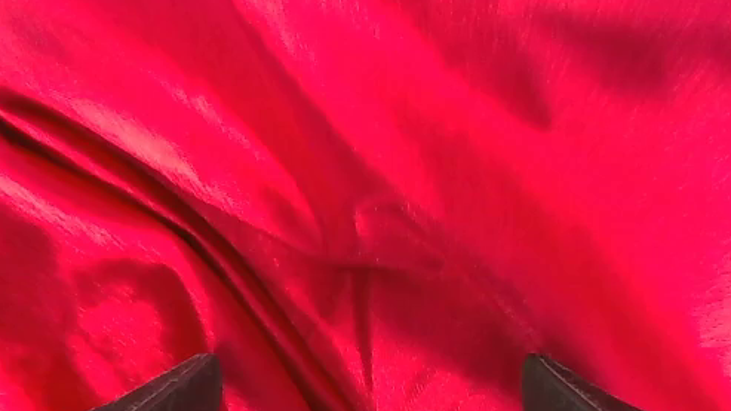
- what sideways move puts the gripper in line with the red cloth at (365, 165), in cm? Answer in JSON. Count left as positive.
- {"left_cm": 0.1}
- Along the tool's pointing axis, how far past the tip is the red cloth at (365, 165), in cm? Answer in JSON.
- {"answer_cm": 3.3}
